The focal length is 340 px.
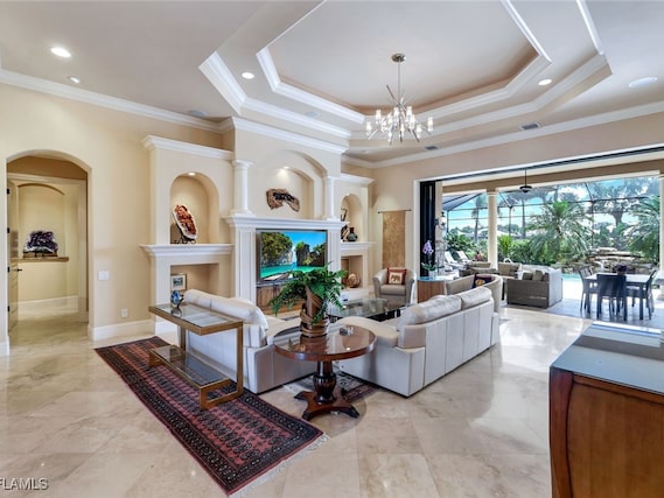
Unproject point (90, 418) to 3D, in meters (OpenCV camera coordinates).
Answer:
(-1.94, 1.36, 2.81)

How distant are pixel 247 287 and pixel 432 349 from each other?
3.57 meters

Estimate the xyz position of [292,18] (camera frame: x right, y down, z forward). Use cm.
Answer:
(-38, -223, 332)

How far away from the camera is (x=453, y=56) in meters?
4.46

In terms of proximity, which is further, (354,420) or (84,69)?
(84,69)

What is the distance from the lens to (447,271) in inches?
405

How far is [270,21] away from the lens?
3435 millimetres

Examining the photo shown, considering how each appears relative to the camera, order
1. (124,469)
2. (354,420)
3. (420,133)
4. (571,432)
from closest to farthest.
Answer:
(571,432), (124,469), (354,420), (420,133)

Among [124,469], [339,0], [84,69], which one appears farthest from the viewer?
[84,69]

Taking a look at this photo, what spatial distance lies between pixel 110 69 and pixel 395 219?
604 centimetres

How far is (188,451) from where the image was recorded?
2346 mm

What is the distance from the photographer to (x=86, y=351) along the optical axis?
444 cm

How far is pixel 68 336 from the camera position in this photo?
16.7 ft

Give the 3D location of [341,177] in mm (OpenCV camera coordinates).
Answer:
(216, -1572, 7543)

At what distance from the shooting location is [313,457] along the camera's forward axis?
2.26 meters

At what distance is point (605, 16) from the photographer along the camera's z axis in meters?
2.86

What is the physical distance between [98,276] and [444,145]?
256 inches

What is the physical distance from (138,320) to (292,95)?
14.0ft

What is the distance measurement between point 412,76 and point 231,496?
5326mm

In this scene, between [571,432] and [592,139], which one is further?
[592,139]

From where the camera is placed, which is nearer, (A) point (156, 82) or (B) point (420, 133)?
(A) point (156, 82)

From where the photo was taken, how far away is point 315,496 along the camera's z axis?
1932mm

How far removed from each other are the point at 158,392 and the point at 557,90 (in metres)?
6.38
